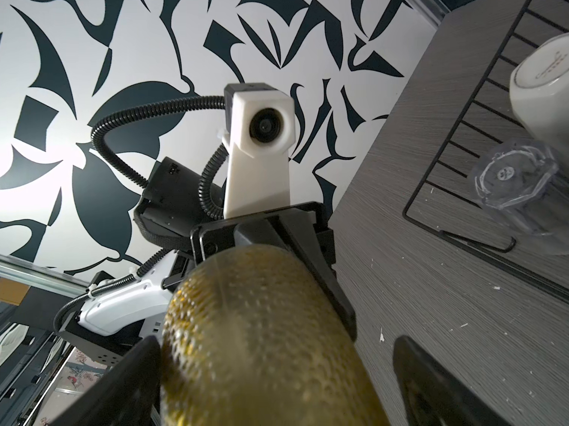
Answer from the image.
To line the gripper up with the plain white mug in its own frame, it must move 0.075 m up.
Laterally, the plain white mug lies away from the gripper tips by 0.215 m to the right.
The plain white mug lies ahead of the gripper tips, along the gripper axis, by 0.150 m.
